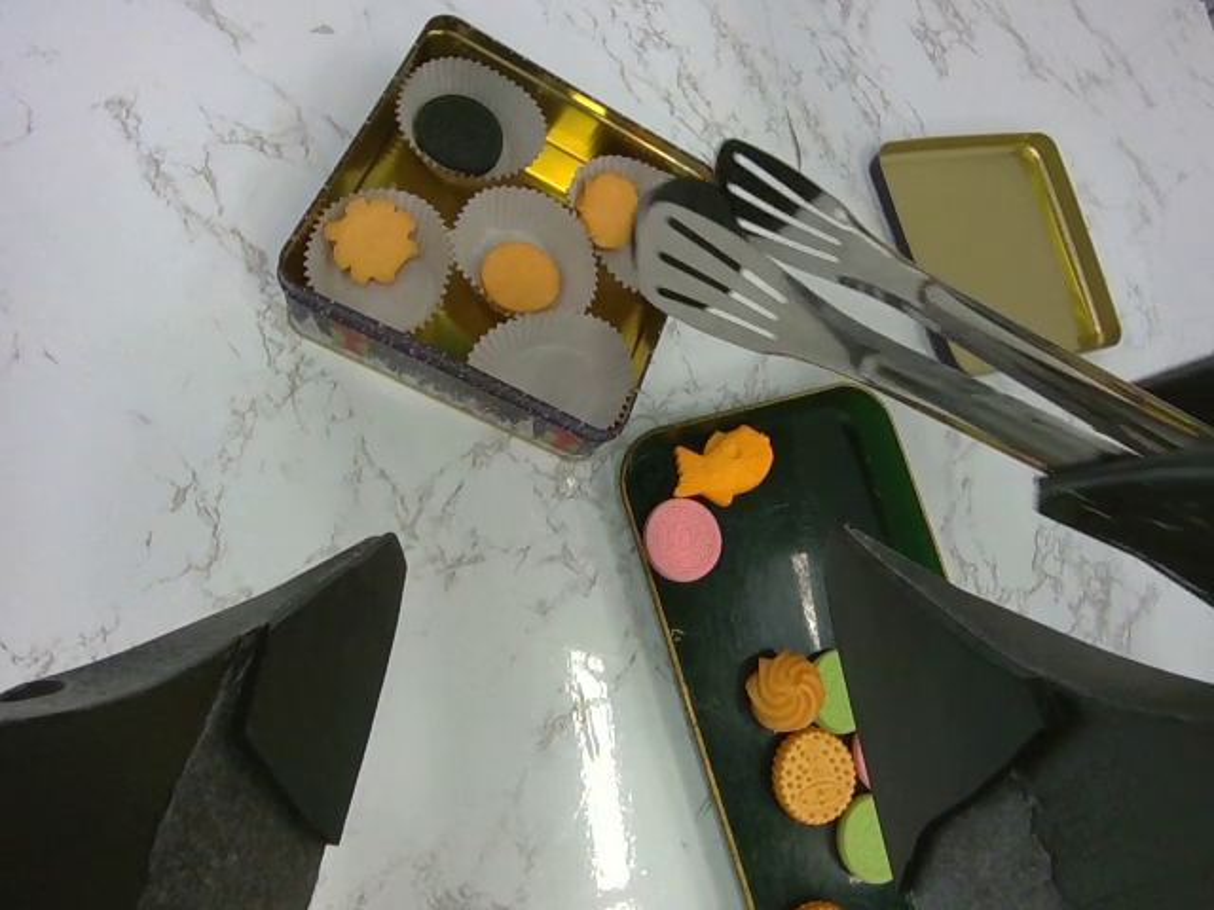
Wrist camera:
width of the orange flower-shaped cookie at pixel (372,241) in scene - 4 centimetres
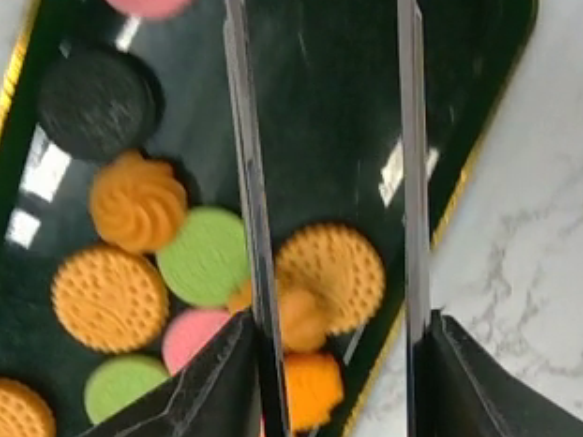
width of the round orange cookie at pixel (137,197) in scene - 4 centimetres
